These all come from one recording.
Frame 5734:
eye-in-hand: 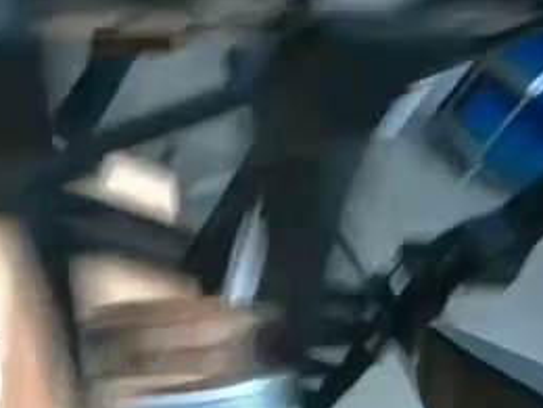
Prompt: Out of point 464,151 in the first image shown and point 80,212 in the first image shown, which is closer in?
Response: point 80,212 in the first image shown

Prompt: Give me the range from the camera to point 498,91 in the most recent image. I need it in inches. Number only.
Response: 200.3

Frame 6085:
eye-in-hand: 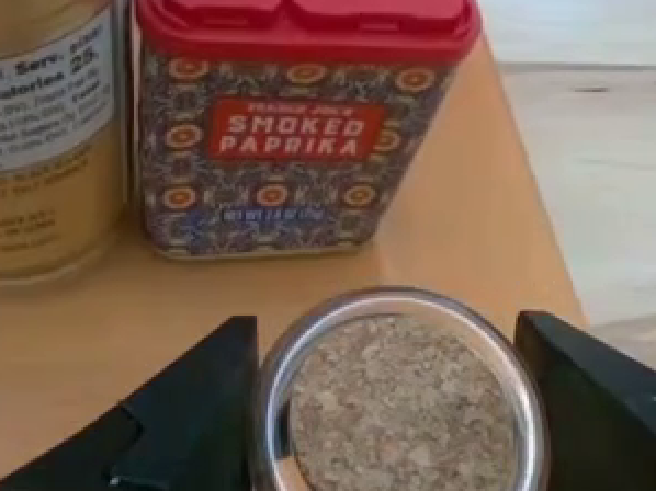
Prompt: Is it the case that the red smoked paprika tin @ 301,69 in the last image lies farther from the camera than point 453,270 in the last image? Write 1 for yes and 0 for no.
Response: 0

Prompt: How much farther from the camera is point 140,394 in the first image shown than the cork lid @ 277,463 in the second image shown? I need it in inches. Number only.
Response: 1.4

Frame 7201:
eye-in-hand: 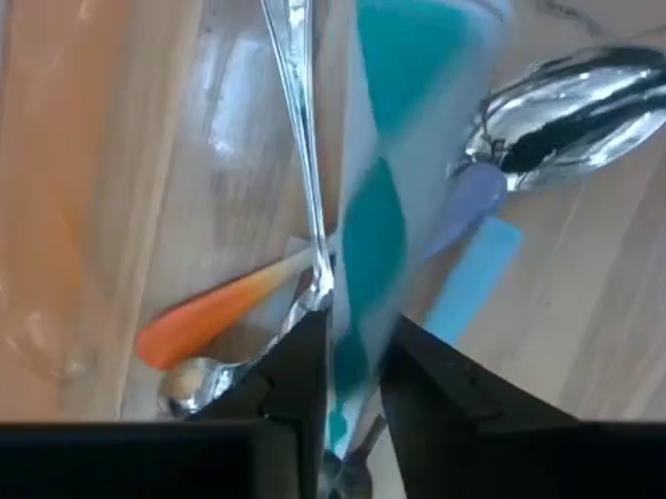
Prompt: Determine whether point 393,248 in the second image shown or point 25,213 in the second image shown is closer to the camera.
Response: point 25,213 in the second image shown

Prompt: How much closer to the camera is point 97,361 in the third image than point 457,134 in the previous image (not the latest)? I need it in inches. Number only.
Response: 1.9

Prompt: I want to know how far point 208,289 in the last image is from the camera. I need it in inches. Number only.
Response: 7.0

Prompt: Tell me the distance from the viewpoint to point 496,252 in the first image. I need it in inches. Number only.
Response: 27.7

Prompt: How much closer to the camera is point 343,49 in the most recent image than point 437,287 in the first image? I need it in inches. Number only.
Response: 23.0

